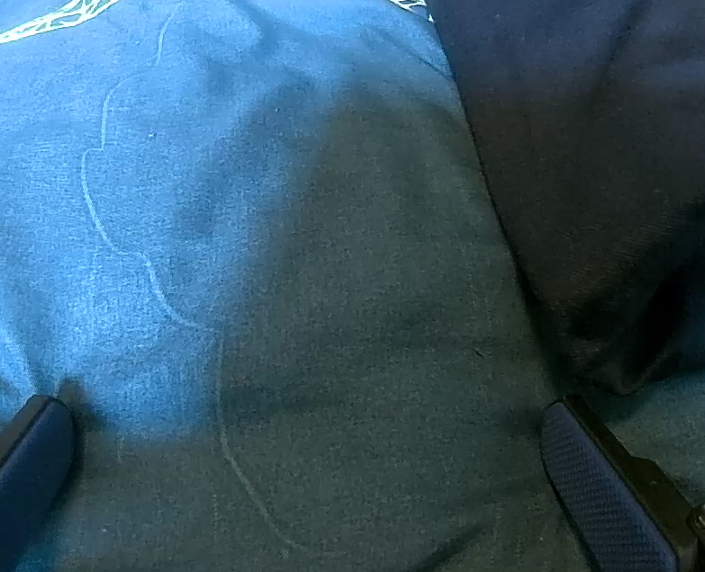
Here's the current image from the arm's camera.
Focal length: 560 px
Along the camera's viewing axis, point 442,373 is 104 mm out.
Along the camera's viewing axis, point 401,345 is 108 mm out.
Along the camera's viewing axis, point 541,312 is 113 mm out.
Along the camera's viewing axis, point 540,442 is 99 mm out.
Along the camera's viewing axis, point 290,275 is 117 mm out.
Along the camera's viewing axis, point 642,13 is 118 mm out.
